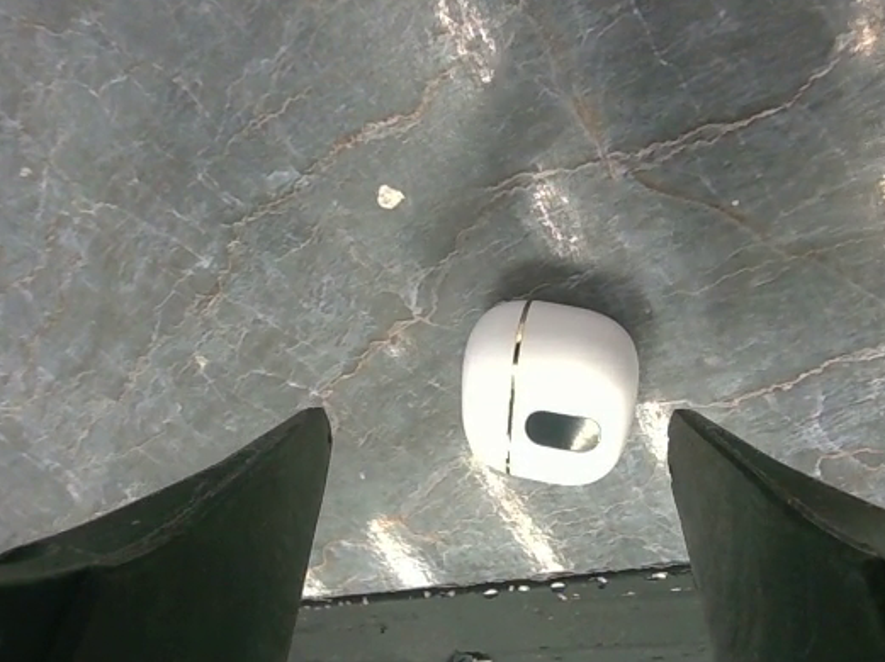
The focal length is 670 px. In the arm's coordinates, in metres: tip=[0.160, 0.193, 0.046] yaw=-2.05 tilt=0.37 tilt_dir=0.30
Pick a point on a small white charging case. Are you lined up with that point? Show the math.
Small white charging case: at (549, 379)
Going straight down, the gripper lands at: (514, 380)
Error right in the picture ≈ 0.009 m
Error up in the picture ≈ 0.001 m
Picture right, in the arm's axes = (cos(yaw), sin(yaw)) = (cos(-2.05), sin(-2.05)) = (-0.461, -0.887)
Picture up, in the arm's axes = (-sin(yaw), cos(yaw)) = (0.887, -0.461)
Move = error right × picture right + error up × picture up = 0.009 × (-0.461, -0.887) + 0.001 × (0.887, -0.461) = (-0.003, -0.008) m
Goal = tip + move = (0.160, 0.193) + (-0.003, -0.008) = (0.157, 0.185) m
Length of the move = √((-0.003)² + (-0.008)²) = 0.009 m
Lined up (within 0.02 m)? 0.009 < 0.02, so yes
